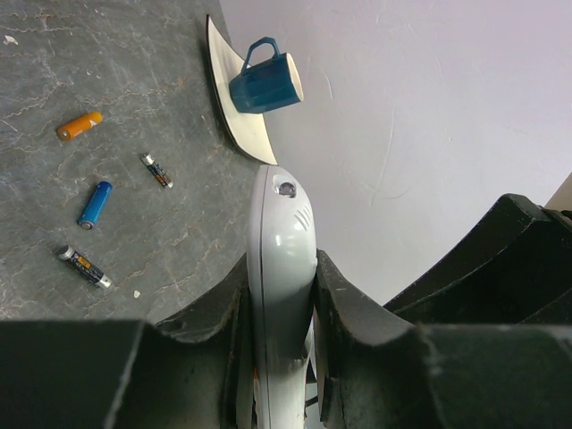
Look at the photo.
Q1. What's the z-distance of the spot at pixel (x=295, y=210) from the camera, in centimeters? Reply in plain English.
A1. Seen from the camera, the spot at pixel (x=295, y=210) lies at a depth of 10.9 cm.

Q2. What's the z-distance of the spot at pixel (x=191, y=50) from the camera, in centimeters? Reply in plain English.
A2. Seen from the camera, the spot at pixel (x=191, y=50) lies at a depth of 51.1 cm.

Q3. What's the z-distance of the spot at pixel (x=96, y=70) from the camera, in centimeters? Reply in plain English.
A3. Seen from the camera, the spot at pixel (x=96, y=70) lies at a depth of 30.9 cm.

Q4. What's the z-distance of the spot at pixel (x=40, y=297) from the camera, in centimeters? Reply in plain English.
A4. Seen from the camera, the spot at pixel (x=40, y=297) lies at a depth of 21.4 cm.

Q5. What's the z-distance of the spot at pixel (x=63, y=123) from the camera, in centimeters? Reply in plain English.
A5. Seen from the camera, the spot at pixel (x=63, y=123) lies at a depth of 26.2 cm.

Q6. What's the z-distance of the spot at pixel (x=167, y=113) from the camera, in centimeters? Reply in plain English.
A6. Seen from the camera, the spot at pixel (x=167, y=113) lies at a depth of 40.6 cm.

